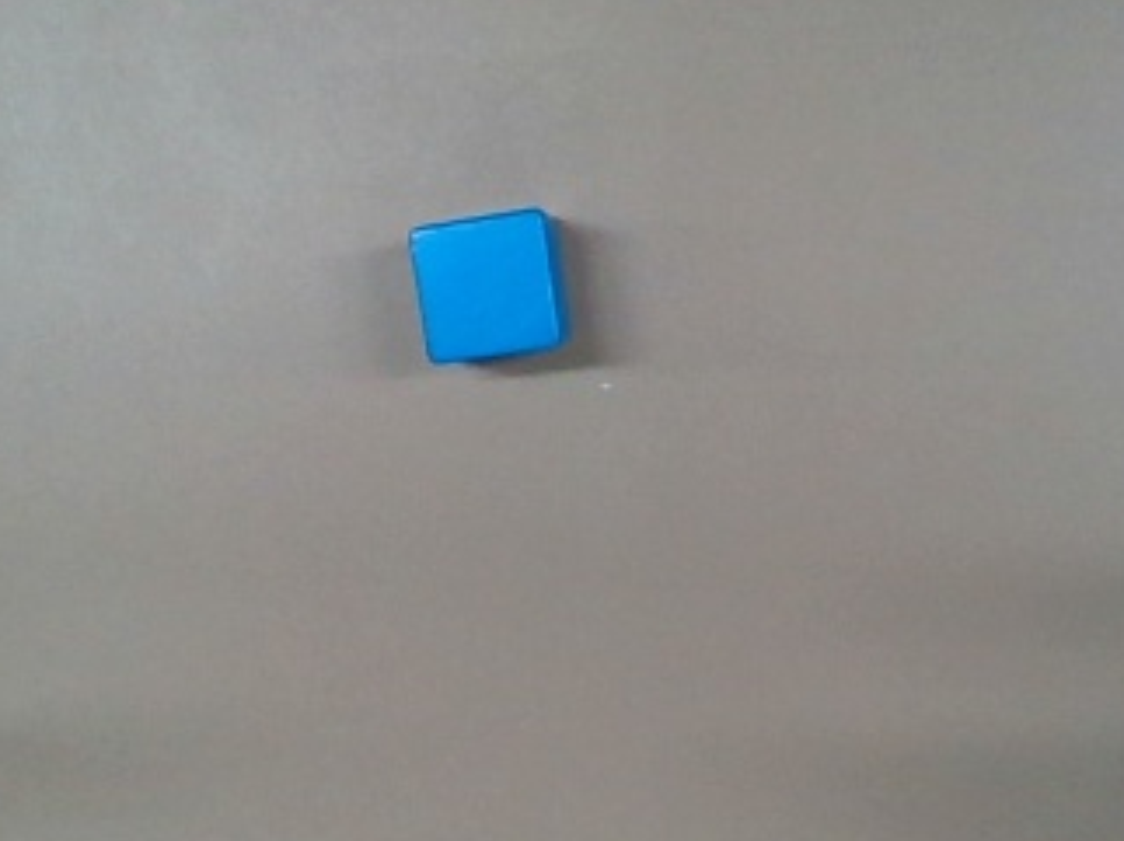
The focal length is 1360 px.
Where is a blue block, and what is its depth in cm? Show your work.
Location: (490, 273)
Edges: (480, 219), (501, 357)
Apparent size = sqrt((501 - 480)^2 + (357 - 219)^2) = 140 px
Real size ≈ 5.1 cm
Distance = focal length * real size / apparent size = 1360 * 5.1 / 140 = 49.5 cm
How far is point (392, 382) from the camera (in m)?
0.540
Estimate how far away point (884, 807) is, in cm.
55.1
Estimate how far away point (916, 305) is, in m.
0.516
